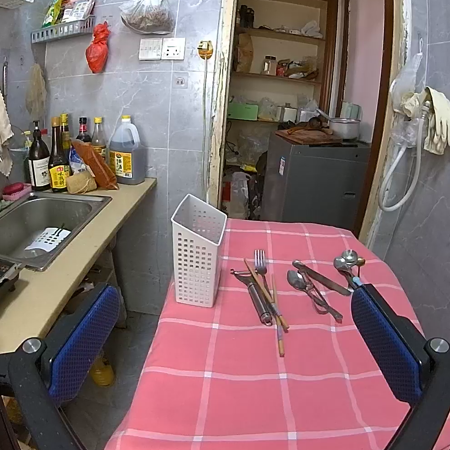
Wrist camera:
Sliding a ruler held flat across the picture from its bottom edge upward, which of the fork @ (262, 258) or the doorway @ (315, 91) does the ruler reach first?
Answer:
the fork
Which side of the spoon @ (296, 280) do I nudge, left or right, so it ends up closer to the middle of the image?
Answer:
right
